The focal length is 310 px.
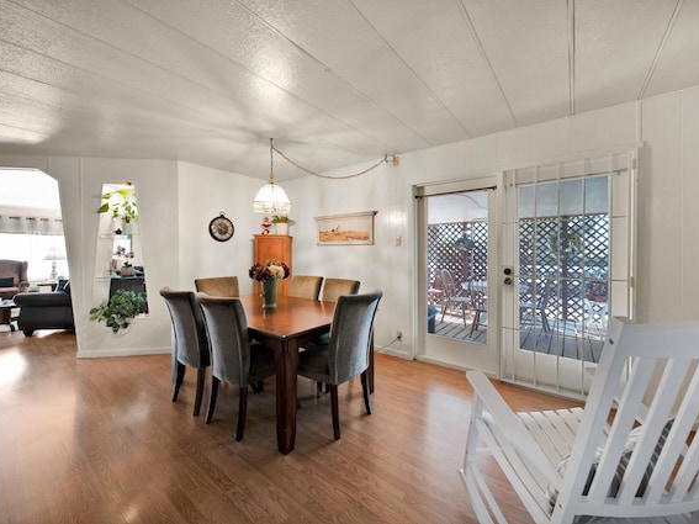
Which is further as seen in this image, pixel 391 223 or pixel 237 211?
pixel 237 211

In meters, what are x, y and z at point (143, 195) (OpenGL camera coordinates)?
(-2.48, 0.81, -3.87)

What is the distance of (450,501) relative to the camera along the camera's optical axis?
4.81 ft

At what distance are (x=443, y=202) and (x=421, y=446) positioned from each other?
92.1 inches

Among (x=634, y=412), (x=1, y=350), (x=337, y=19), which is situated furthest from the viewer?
(x=1, y=350)

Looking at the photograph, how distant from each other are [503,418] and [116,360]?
13.7 ft

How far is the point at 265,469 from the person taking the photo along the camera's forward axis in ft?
5.73

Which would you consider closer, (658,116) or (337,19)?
(337,19)

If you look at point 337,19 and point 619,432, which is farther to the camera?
point 337,19

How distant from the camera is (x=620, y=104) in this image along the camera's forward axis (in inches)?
85.7

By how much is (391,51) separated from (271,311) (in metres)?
2.05

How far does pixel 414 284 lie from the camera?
11.1 feet

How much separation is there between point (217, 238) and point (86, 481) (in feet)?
10.00

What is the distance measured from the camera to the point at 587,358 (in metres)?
2.36

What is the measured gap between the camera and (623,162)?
2.20 meters

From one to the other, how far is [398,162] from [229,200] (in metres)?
2.46

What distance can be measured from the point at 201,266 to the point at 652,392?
477 cm

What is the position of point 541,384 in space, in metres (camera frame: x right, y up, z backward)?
(1.70, -1.07, -2.58)

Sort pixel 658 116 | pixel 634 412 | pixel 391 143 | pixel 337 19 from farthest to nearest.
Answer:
pixel 391 143 → pixel 658 116 → pixel 337 19 → pixel 634 412

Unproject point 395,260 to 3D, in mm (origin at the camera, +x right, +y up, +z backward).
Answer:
(545, 15, -3523)

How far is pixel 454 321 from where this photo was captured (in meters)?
3.20

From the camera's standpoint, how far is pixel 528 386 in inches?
103

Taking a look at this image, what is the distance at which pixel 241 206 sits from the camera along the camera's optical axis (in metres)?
4.56
